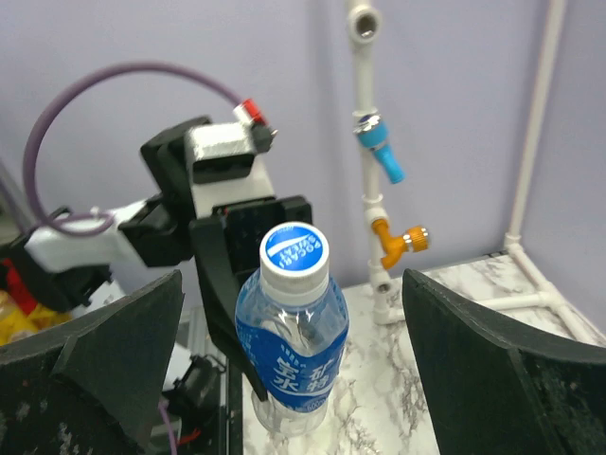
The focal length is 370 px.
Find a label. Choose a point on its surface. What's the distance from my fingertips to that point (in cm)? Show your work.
Where the fingertips would meet: at (291, 279), depth ≈ 14.9 cm
Label: at (294, 248), depth ≈ 15.6 cm
Ahead = object depth − fingertip depth = 15.6 − 14.9 = 0.7 cm
Right of the fingertips ≈ 0.1 cm
Down from the fingertips ≈ -1.2 cm
Total distance = √(ahead² + right² + down²) = √(0.7² + 0.1² + (-1.2)²) = 1.4 cm
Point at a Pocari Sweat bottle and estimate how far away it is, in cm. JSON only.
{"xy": [291, 310], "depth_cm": 16.8}
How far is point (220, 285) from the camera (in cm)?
24.7
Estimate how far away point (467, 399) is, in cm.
8.7
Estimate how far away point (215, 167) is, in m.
0.245
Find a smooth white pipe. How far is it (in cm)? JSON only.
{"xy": [554, 23], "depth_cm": 64.8}
